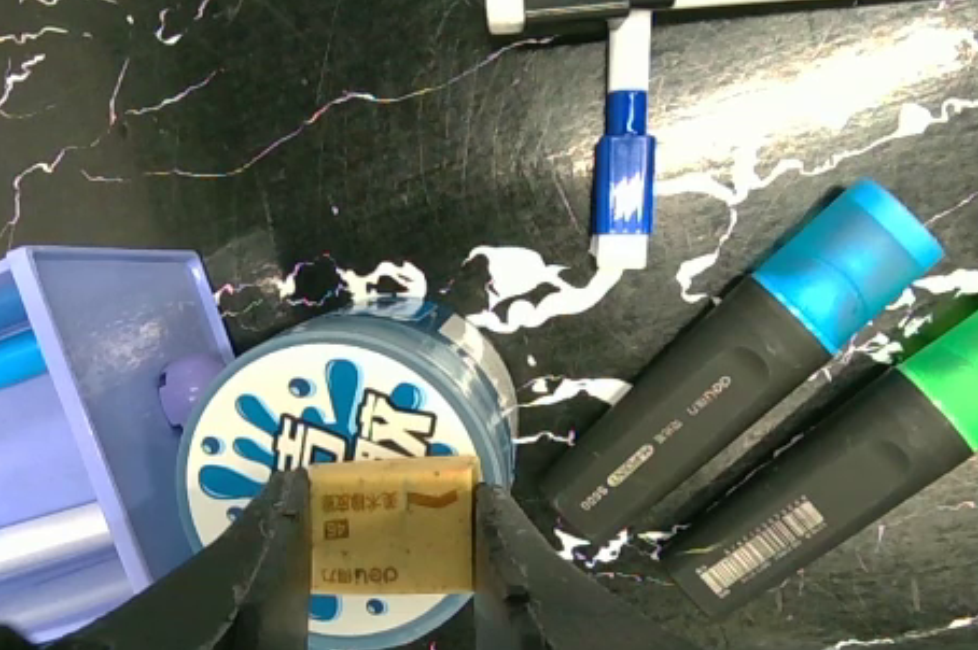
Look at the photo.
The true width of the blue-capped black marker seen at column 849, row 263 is 2.6 centimeters.
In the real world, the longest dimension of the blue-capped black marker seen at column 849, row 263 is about 10.4 centimeters.
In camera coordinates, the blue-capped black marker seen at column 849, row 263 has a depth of 18.7 centimeters.
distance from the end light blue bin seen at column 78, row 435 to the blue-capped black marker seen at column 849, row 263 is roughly 16.7 centimeters
